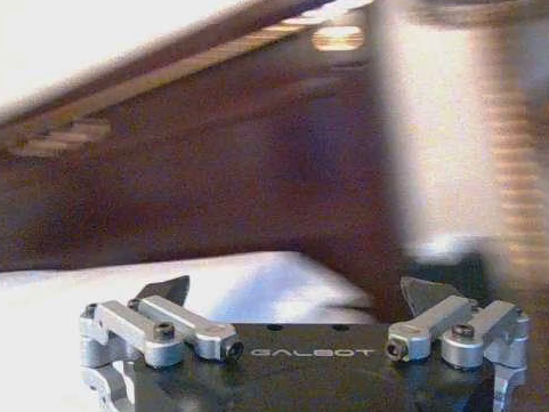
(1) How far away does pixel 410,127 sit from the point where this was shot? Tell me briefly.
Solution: Relative to the camera, pixel 410,127 sits at a depth of 106.5 centimetres.
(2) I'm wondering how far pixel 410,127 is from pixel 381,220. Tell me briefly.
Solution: Pixel 381,220 and pixel 410,127 are 23.5 centimetres apart.
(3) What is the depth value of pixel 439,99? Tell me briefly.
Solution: Seen from the camera, pixel 439,99 lies at a depth of 103.2 centimetres.
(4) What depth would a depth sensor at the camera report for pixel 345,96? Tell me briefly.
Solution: The distance between the lens and pixel 345,96 is 107.0 centimetres.
